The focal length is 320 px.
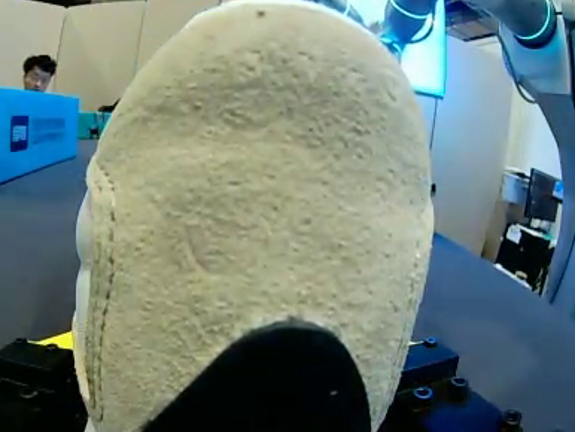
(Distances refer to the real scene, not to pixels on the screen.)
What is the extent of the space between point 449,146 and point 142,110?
102.95 inches

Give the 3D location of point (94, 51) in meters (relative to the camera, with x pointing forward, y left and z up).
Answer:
(1.986, 1.537, 1.385)

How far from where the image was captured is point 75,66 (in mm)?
1988

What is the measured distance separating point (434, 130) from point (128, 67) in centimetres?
244.0

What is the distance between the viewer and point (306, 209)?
0.056 meters

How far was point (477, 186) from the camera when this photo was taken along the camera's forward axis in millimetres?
2331

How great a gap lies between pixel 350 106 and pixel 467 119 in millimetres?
2704

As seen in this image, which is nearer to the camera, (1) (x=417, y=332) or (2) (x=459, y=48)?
(1) (x=417, y=332)

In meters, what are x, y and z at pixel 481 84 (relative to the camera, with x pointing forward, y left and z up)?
(2.118, -1.694, 1.055)

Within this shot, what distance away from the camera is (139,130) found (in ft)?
0.173

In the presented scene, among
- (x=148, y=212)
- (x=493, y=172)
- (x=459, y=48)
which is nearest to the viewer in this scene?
(x=148, y=212)

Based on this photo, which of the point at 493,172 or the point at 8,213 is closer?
the point at 8,213

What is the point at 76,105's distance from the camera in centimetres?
54.8

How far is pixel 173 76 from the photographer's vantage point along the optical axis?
0.052 m

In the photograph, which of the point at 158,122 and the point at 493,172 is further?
the point at 493,172

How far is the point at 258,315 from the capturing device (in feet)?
0.174

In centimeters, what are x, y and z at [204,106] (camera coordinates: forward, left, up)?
(5.3, 1.4, 2.0)

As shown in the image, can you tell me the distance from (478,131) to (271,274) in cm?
279.9

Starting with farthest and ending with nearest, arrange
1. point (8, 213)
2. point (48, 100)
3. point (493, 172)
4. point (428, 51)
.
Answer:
1. point (493, 172)
2. point (428, 51)
3. point (48, 100)
4. point (8, 213)

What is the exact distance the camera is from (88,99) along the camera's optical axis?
208.5 centimetres

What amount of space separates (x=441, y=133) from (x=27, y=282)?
258.5cm

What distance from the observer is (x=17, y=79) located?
5.258 feet

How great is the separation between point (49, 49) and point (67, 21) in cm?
32.4
